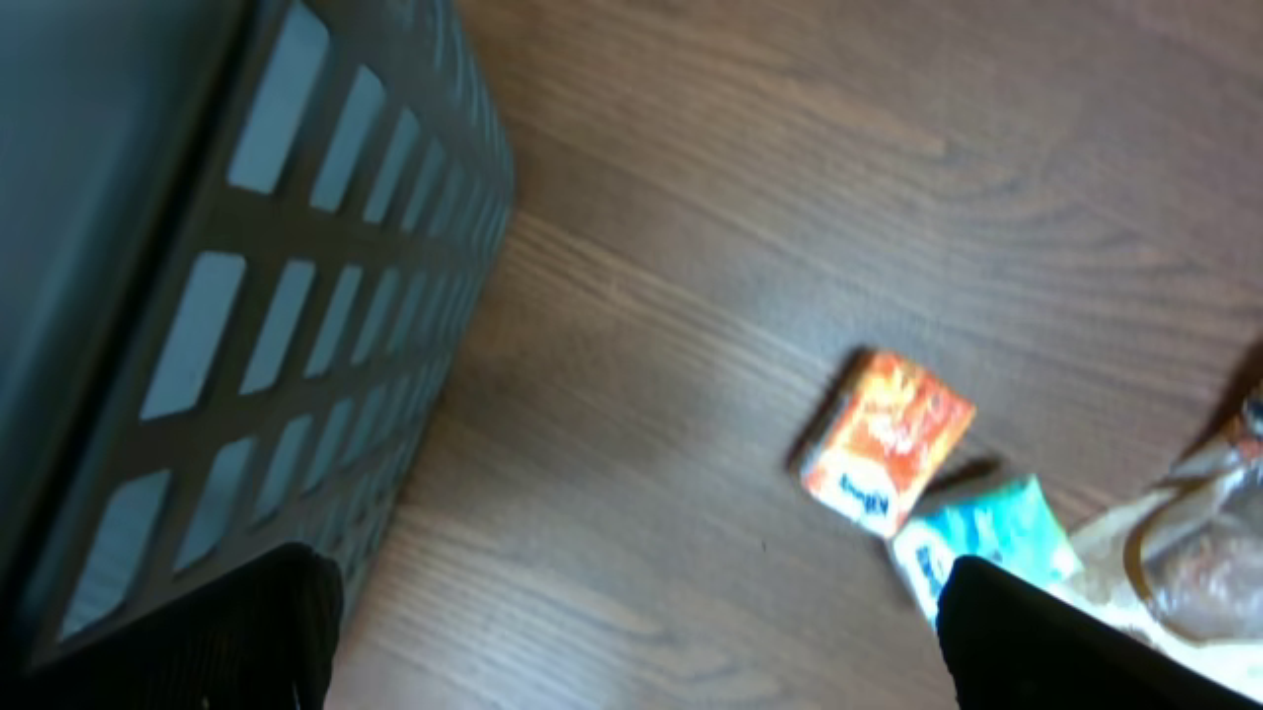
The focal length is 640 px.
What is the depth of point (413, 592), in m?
0.343
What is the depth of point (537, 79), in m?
0.320
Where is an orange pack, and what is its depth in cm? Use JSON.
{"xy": [879, 452], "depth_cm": 29.8}
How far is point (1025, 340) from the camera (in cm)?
31.7
